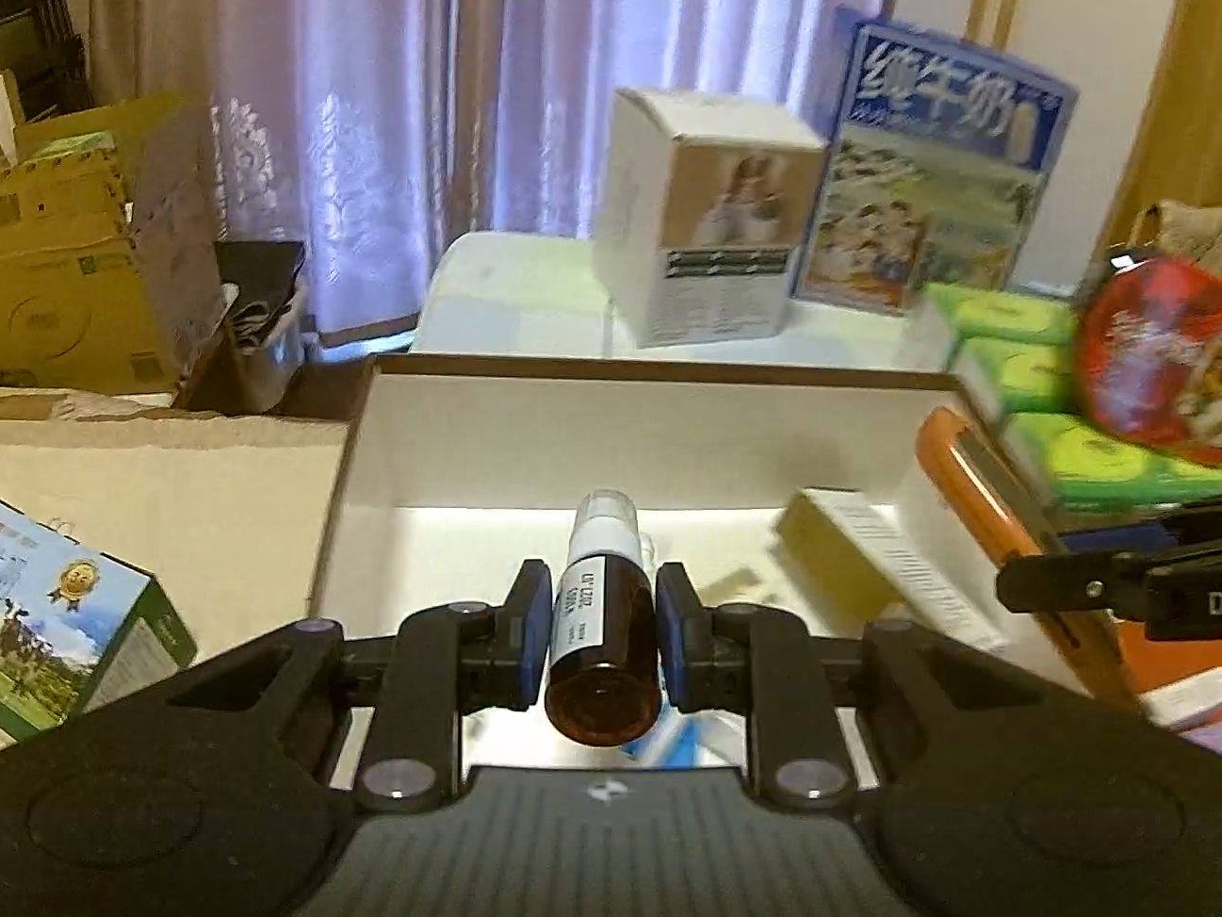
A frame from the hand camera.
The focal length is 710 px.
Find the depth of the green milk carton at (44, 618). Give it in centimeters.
It's about 44.7 cm away.
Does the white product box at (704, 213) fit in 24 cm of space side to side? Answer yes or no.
yes
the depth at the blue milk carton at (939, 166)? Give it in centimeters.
The camera is 56.1 cm from the blue milk carton at (939, 166).
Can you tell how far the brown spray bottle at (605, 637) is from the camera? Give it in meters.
The camera is 0.115 m from the brown spray bottle at (605, 637).
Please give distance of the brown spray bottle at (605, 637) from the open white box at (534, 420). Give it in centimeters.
About 26.9 cm apart.
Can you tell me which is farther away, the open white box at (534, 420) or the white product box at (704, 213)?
The white product box sits farther back.
